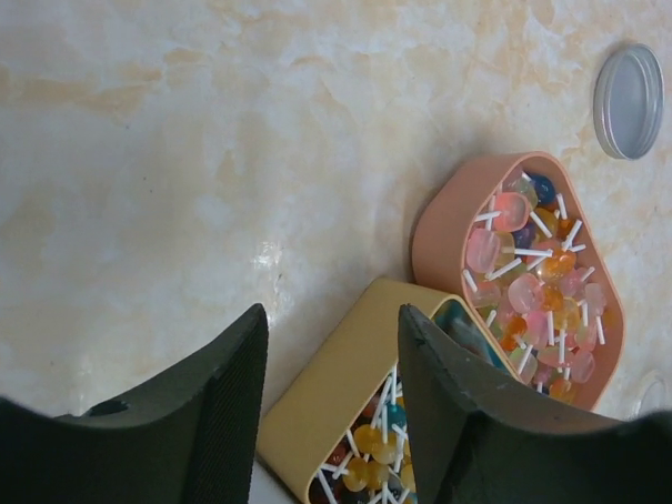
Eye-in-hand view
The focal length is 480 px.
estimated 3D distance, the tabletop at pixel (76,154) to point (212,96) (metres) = 0.059
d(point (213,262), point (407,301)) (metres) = 0.093
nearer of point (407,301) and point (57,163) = point (57,163)
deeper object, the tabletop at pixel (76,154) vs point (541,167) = point (541,167)
